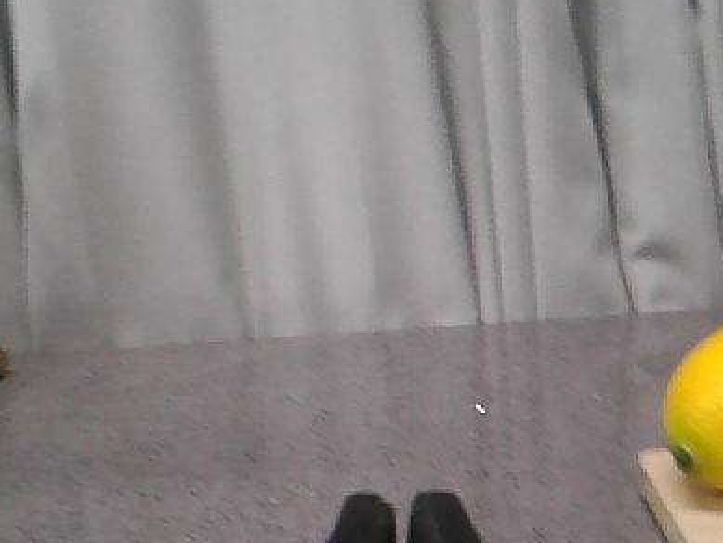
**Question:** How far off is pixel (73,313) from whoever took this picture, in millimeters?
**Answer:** 776 millimeters

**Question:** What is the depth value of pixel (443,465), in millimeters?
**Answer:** 474 millimeters

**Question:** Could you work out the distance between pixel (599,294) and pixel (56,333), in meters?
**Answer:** 0.452 meters

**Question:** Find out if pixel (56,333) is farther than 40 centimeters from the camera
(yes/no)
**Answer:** yes

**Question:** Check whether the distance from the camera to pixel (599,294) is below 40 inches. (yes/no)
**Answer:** yes

